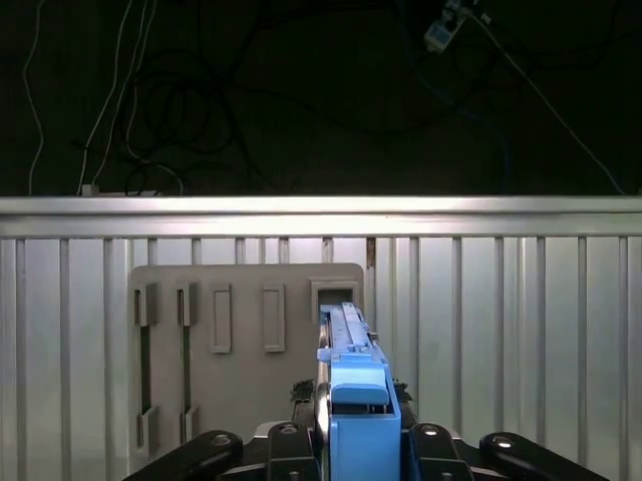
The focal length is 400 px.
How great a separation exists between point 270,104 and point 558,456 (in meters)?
1.203

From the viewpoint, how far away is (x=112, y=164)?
118.2 centimetres

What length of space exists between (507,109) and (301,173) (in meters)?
0.664

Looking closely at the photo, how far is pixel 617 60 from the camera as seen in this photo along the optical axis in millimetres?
1227

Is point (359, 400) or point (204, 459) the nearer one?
point (204, 459)

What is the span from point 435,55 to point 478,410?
113.0 centimetres

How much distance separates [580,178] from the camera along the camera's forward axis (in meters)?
1.224

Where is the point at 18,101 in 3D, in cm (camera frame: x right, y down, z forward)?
(-91.6, -43.6, 118.9)

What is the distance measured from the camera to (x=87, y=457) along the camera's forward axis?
35.7 centimetres

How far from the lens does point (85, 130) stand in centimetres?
118.6

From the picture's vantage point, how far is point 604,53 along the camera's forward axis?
122.5 centimetres

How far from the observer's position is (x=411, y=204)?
36.5cm

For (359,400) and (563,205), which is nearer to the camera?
(359,400)

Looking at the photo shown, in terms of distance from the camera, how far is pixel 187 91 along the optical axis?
3.887 ft

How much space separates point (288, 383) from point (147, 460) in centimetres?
13.6

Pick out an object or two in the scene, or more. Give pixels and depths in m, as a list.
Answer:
- disk (323, 411): 0.128 m

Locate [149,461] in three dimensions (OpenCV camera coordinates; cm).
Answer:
(-14.7, 18.6, 33.8)

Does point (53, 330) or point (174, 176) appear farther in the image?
point (174, 176)
